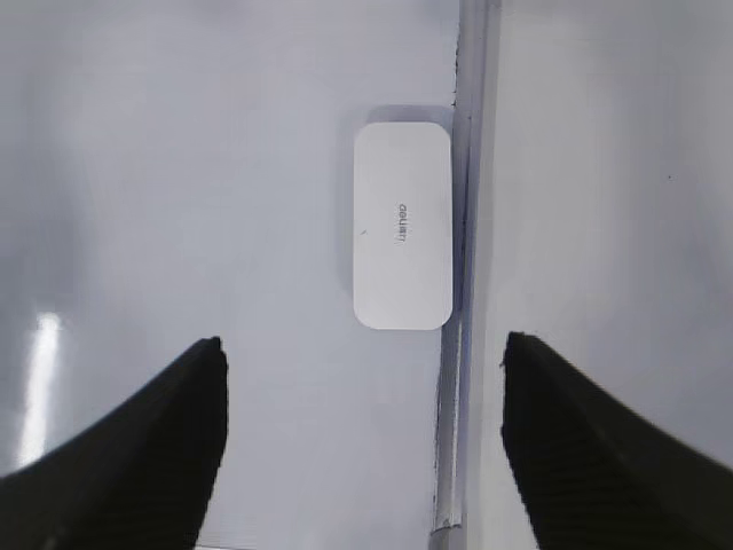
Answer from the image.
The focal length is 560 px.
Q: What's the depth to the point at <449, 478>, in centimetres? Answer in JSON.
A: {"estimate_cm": 35.4}
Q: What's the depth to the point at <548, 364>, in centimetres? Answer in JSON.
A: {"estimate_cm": 10.2}
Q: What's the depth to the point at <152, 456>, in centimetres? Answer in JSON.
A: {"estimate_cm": 8.2}
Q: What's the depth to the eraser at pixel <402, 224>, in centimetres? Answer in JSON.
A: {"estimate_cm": 34.4}
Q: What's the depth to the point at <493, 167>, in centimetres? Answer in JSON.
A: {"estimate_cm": 38.2}
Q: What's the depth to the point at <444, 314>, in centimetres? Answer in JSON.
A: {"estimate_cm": 34.2}
